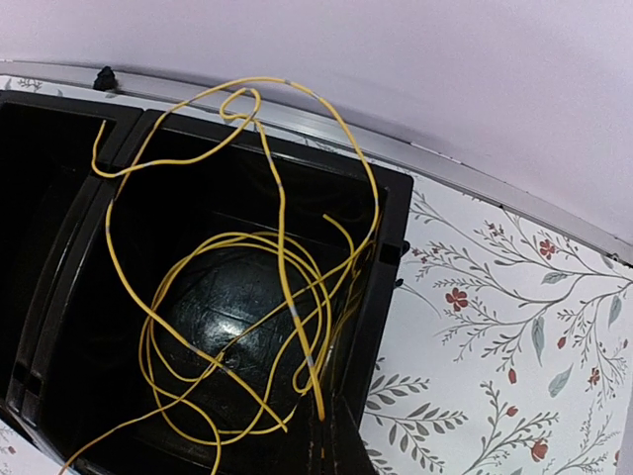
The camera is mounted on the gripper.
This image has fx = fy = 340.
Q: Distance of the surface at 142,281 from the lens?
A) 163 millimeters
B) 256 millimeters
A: A)
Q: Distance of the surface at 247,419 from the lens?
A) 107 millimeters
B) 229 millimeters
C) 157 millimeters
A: C)
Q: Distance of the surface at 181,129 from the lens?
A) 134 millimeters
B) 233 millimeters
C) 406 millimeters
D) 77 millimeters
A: A)
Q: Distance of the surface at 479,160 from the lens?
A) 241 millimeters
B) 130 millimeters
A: A)
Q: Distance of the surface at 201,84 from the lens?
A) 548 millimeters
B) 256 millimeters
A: B)
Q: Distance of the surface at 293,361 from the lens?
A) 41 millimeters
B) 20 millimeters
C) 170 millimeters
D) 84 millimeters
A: C)
